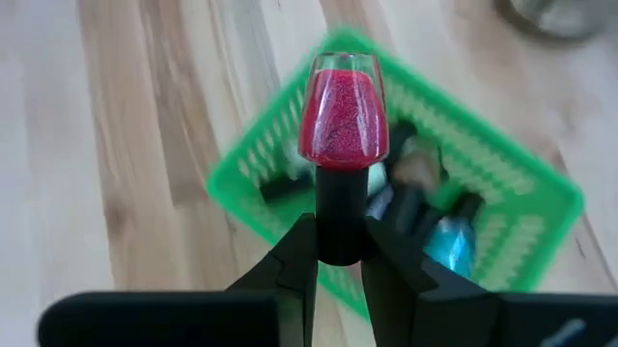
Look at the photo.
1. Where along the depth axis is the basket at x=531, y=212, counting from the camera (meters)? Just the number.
0.16
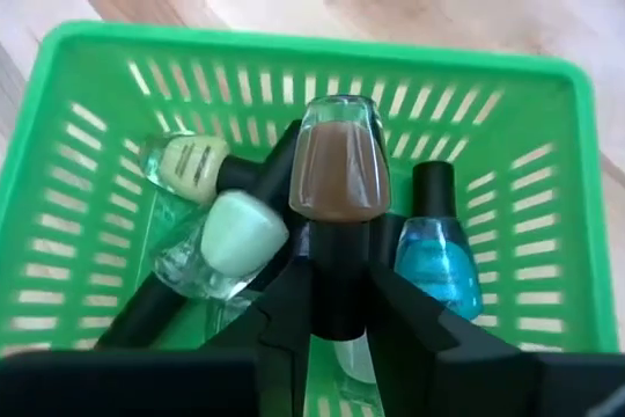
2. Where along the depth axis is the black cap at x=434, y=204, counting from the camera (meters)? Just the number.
0.13
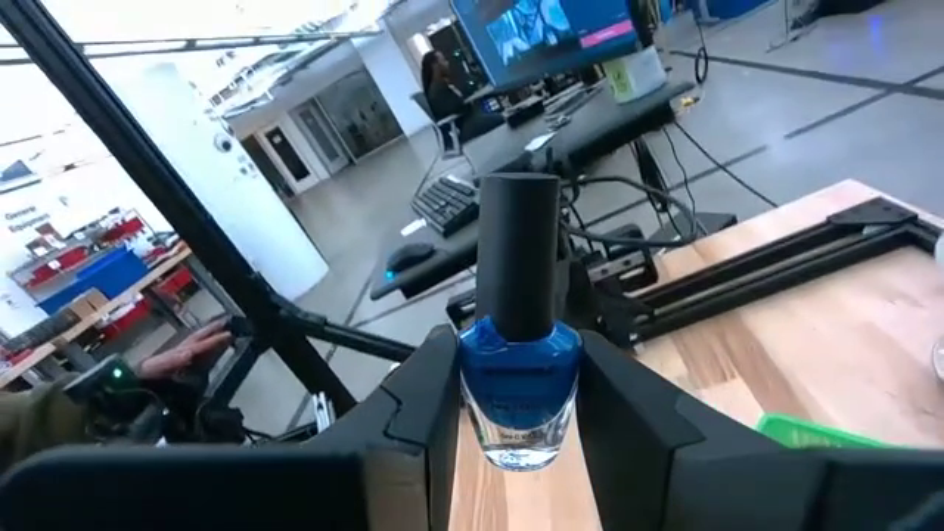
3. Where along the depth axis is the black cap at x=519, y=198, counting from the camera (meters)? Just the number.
0.08
